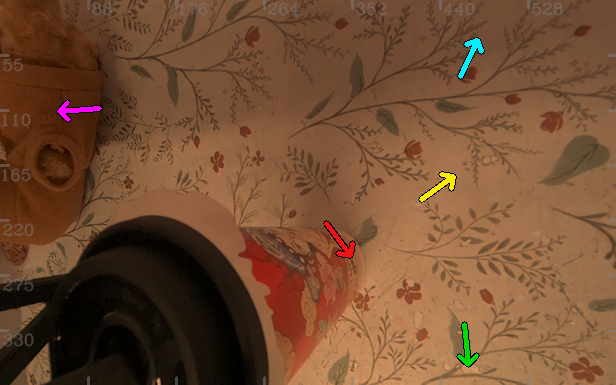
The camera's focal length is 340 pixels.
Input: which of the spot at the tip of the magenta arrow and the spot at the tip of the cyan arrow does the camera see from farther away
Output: The spot at the tip of the magenta arrow.
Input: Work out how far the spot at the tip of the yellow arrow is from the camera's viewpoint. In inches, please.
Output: 9.2 inches.
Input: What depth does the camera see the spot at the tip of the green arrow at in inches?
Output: 8.9 inches.
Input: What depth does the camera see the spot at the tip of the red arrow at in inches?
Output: 9.5 inches.
